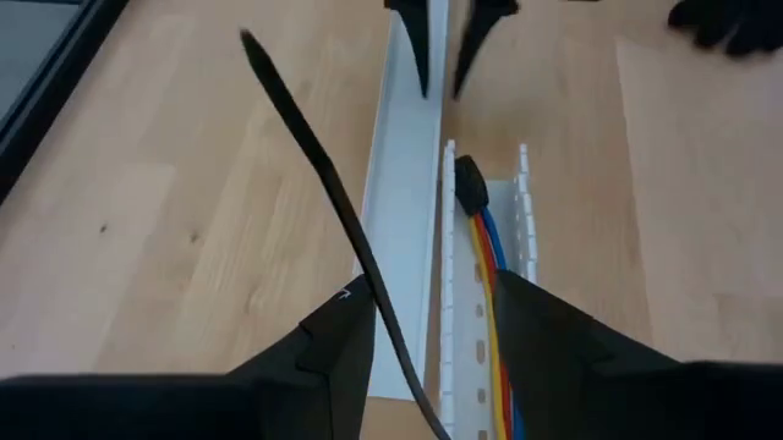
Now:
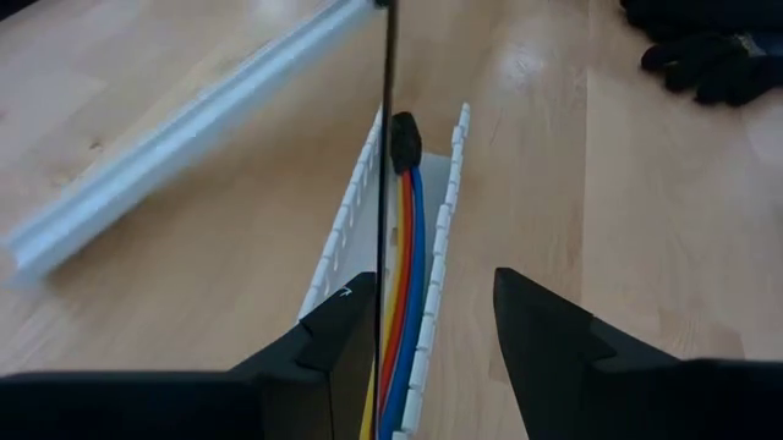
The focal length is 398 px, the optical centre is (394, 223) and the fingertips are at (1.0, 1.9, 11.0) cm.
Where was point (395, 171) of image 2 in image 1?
[467, 213]
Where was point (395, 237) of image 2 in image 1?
[480, 274]
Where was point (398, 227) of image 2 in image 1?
[480, 264]
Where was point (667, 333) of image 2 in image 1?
[725, 317]
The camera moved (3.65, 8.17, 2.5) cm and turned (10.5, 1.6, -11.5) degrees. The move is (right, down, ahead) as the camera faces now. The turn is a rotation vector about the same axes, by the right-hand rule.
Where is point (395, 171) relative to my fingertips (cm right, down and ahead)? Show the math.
Same point in image 1: (467, 213)
Lens distortion: small
Corrected for the turn = (467, 213) rotated by (-10.5, -1.6, 11.5) degrees = (450, 300)
Parallax in y = 300 - 171 = 129 px
Pixels from centre = 300 - 223 = 77 px
Depth = (focal length * move down - pixels from centre * move ahead) / parallax = (398 * 8.17 - 77 * 2.5) / 129 = (3251.66 - 192.5) / 129 = 3059.16 / 129 = 23.7 cm
Right of the camera = (x - centre x) * depth / focal length = (395 - 394) * 23.7 / 398 = 0.1 cm
Down from the camera = (y - centre y) * depth / focal length = (171 - 223) * 23.7 / 398 = -3.1 cm
From the fingertips = (right, down, depth) - fingertips = (0.1, -3.1, 23.7) - (1.0, 1.9, 11.0) = (-0.9, -5.0, 12.7) cm
Between the fingers? no
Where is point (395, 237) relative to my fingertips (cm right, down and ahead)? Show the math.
Same point in image 1: (480, 274)
Lens distortion: small
Corrected for the turn = (480, 274) rotated by (-10.5, -1.6, 11.5) degrees = (452, 366)
Parallax in y = 366 - 237 = 129 px
Pixels from centre = 366 - 223 = 143 px
Depth = (focal length * move down - pixels from centre * move ahead) / parallax = (398 * 8.17 - 143 * 2.5) / 129 = (3251.66 - 357.5) / 129 = 2894.16 / 129 = 22.4 cm
Right of the camera = (x - centre x) * depth / focal length = (395 - 394) * 22.4 / 398 = 0.1 cm
Down from the camera = (y - centre y) * depth / focal length = (237 - 223) * 22.4 / 398 = 0.8 cm
From the fingertips = (right, down, depth) - fingertips = (0.1, 0.8, 22.4) - (1.0, 1.9, 11.0) = (-0.9, -1.1, 11.4) cm
Between the fingers? no
